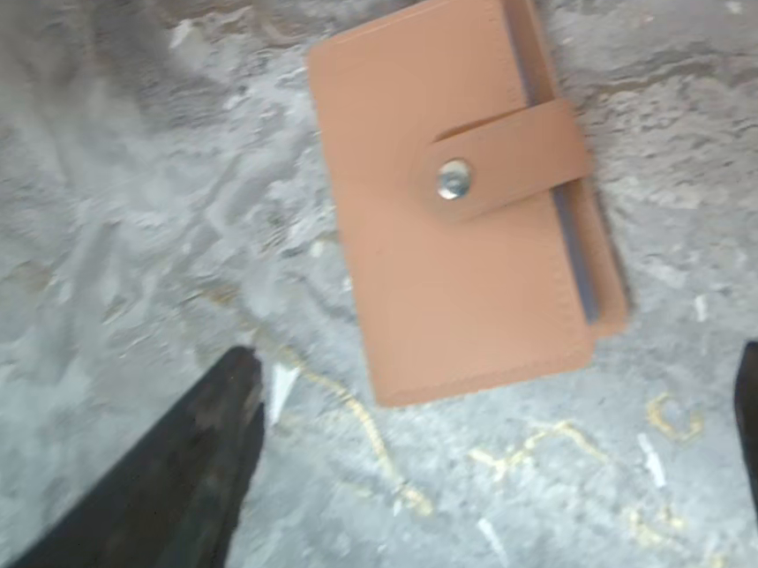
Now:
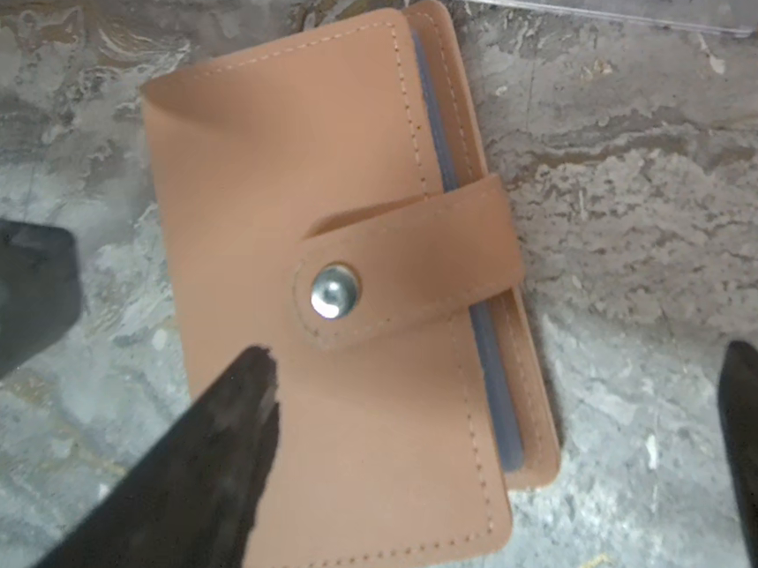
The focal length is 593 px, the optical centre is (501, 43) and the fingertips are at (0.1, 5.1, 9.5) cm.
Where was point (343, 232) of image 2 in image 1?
[458, 138]
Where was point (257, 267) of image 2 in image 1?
[395, 172]
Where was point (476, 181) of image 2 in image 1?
[552, 100]
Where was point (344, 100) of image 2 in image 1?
[453, 48]
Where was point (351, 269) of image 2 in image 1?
[465, 163]
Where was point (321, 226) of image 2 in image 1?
[441, 135]
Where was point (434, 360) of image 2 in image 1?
[528, 227]
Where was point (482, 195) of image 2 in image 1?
[557, 110]
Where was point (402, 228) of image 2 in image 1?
[500, 133]
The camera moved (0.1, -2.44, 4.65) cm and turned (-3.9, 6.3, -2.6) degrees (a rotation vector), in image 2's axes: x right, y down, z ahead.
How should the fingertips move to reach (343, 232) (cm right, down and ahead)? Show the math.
In image 1: (458, 138)
Lens distortion: small
Corrected for the turn = (458, 138) rotated by (3.9, -6.3, 2.6) degrees = (389, 94)
Parallax in y = 94 - 232 = -138 px
Pixels from centre = 94 - 43 = 51 px
Depth = (focal length * move down - pixels from centre * move ahead) / parallax = (593 * (-2.44) - 51 * 4.65) / (-138) = (-1446.92 - 237.15) / (-138) = -1684.07 / (-138) = 12.2 cm
Right of the camera ~ -3.2 cm
Down from the camera ~ 3.6 cm
From the fingertips = (right, down, depth) - fingertips = (-3.2, 3.6, 12.2) - (0.1, 5.1, 9.5) = (-3.3, -1.5, 2.7) cm
Is that point where the fingertips would close? no
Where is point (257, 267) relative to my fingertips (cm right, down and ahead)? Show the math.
In image 1: (395, 172)
Lens distortion: small
Corrected for the turn = (395, 172) rotated by (3.9, -6.3, 2.6) degrees = (323, 127)
Parallax in y = 127 - 267 = -140 px
Pixels from centre = 127 - 43 = 84 px
Depth = (focal length * move down - pixels from centre * move ahead) / parallax = (593 * (-2.44) - 84 * 4.65) / (-140) = (-1446.92 - 390.6) / (-140) = -1837.52 / (-140) = 13.1 cm
Right of the camera ~ -5.4 cm
Down from the camera ~ 4.6 cm
From the fingertips = (right, down, depth) - fingertips = (-5.4, 4.6, 13.1) - (0.1, 5.1, 9.5) = (-5.5, -0.5, 3.6) cm
Is that point where the fingertips would close? no
